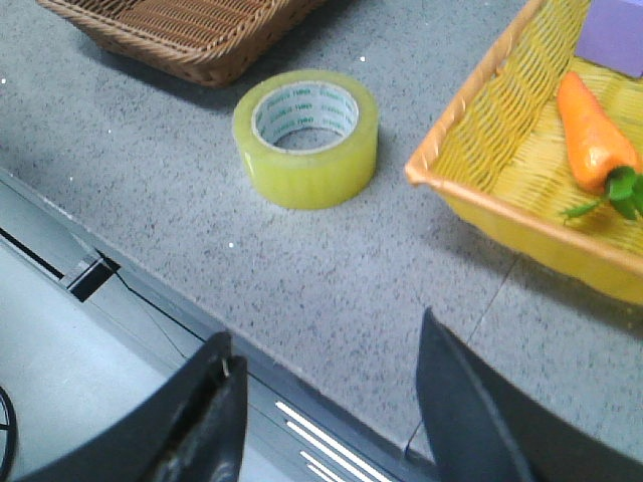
### Relative to where the hand is now, is the yellow basket located at (492,156) left or right? Use a full sentence.
The side of the gripper that the yellow basket located at (492,156) is on is the right.

### how far r the fingers from the carrot located at (606,165)
Give it in cm. Use a full sentence.
The carrot located at (606,165) sits 28.6 centimetres from the gripper's fingertips.

### How far forward, along the gripper's axis, is the purple box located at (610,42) from the tips of the jaws? Give it in cm. Use a full sentence.
The forward offset of the purple box from the gripper's fingertips along the tool axis is 35.3 centimetres.

### Which way should I jog the tool to line it up with the purple box, left or right? Use a full sentence.
To bring the tool in line with the purple box, nudge it right.

### Teleop check — nudging the hand 57 centimetres forward, would it still be short of the tape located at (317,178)?
nope

### Report the distance the yellow basket located at (492,156) lies ahead of the fingertips along the gripper's heading. Give it in cm. Use a full sentence.
The forward offset of the yellow basket located at (492,156) from the gripper's fingertips along the tool axis is 26.0 centimetres.

### Up or down, going by the wrist camera, to point the end effector at the purple box? Use a full sentence.
To line up on the purple box, the camera view shows the gripper should go up.

